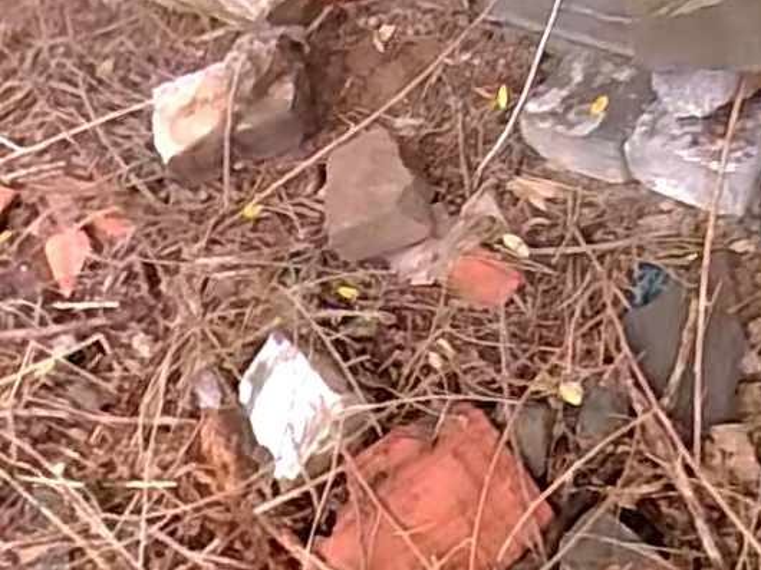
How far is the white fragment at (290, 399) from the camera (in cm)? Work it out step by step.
Opposite edges: (251, 362), (325, 449)
Physical size ≈ 10.2 cm
Size in pixels = √((325 − 251)² + (449 − 362)²) = 114 px
Focal length ≈ 900 px
Distance = focal length × physical size / size in pixels = 900 × 10.2 / 114 = 80.5 cm
